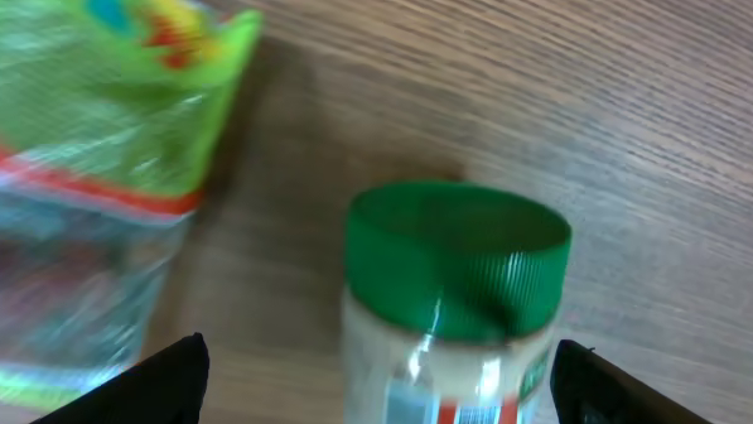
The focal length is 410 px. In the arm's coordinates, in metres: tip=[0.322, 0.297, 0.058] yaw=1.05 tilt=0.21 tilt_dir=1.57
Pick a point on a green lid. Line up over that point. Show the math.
Green lid: at (447, 254)
Where the gripper would land: (371, 329)
Offset right in the image ≈ 0.018 m
Offset up in the image ≈ 0.022 m
Image right, in the arm's axes = (cos(yaw), sin(yaw)) = (cos(1.05), sin(1.05)) = (0.498, 0.867)
Image up, in the arm's axes = (-sin(yaw), cos(yaw)) = (-0.867, 0.498)
Move = offset right × image right + offset up × image up = 0.018 × (0.498, 0.867) + 0.022 × (-0.867, 0.498) = (-0.010, 0.027) m
Goal = tip + move = (0.322, 0.297) + (-0.010, 0.027) = (0.312, 0.324) m
Length of the move = √((-0.010)² + 0.027²) = 0.029 m
Lined up before the move (within 0.02 m)? 0.029 ≥ 0.02, so no
